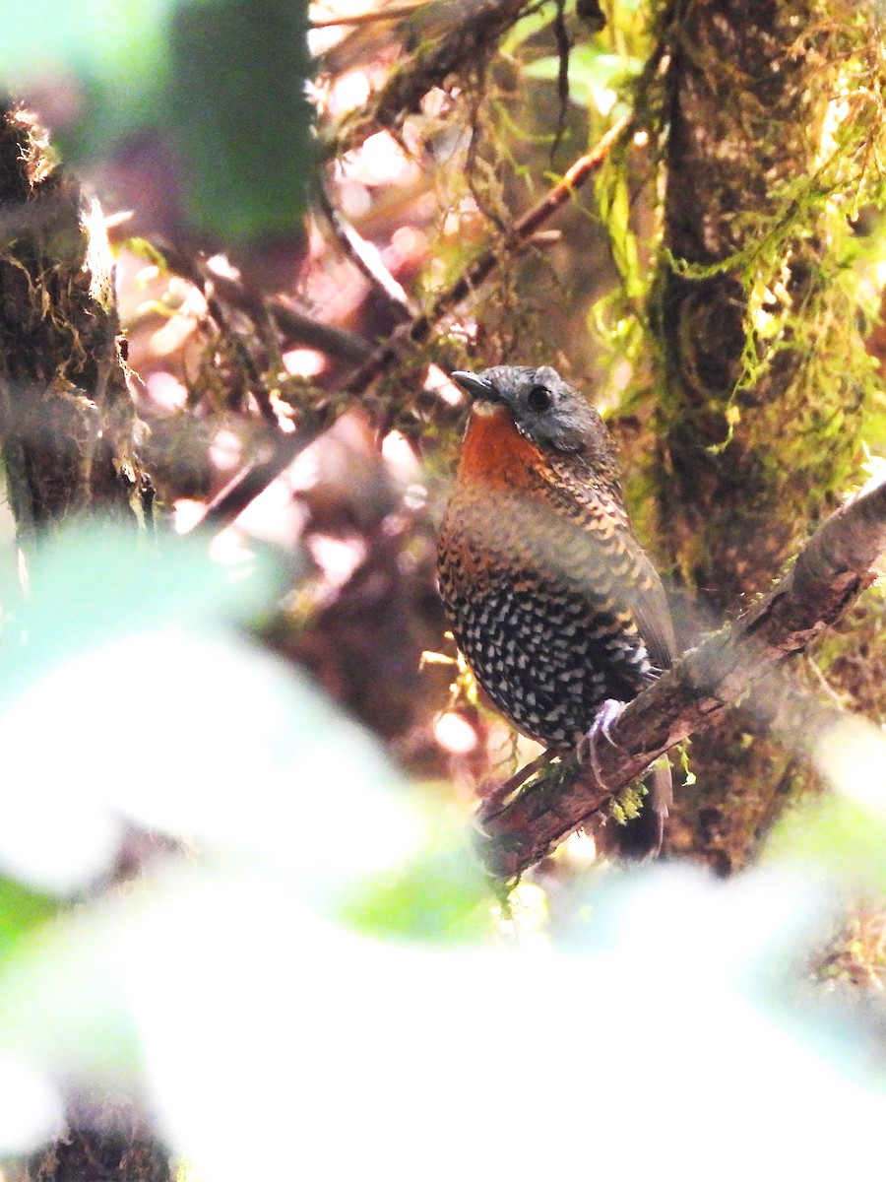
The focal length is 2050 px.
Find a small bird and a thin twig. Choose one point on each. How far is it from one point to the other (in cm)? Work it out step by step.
Small bird: at (550, 571), depth ≈ 47.3 cm
Thin twig: at (404, 339), depth ≈ 57.2 cm
Offset across the image ≈ 7.5 cm
Depth offset = 57.2 - 47.3 = 9.9 cm
Distance = √(offset across the image² + depth offset²) = √(7.5² + 9.9²) = 12.4 cm
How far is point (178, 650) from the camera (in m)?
0.24
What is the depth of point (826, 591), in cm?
35.9
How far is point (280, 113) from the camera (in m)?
0.24
